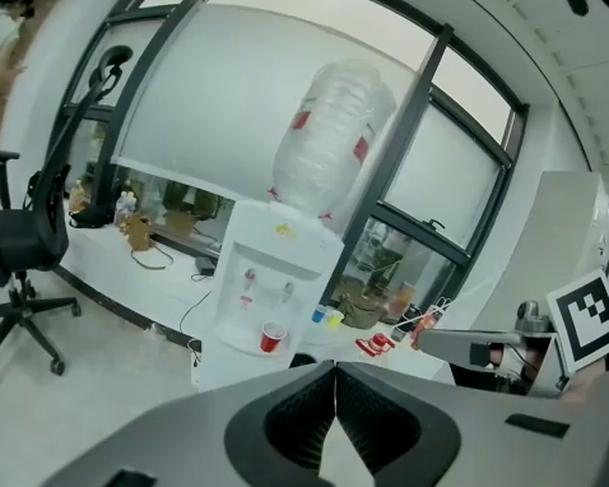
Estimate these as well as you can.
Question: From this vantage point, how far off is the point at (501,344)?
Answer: 9.9 cm.

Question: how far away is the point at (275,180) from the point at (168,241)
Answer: 93.3 cm.

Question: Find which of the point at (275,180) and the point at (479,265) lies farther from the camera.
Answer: The point at (479,265).

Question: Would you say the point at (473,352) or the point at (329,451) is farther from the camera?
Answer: The point at (329,451).

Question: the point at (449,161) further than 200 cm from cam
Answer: No.

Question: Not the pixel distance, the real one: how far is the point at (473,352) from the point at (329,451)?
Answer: 75.6 cm.

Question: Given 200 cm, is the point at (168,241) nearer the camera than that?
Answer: Yes.

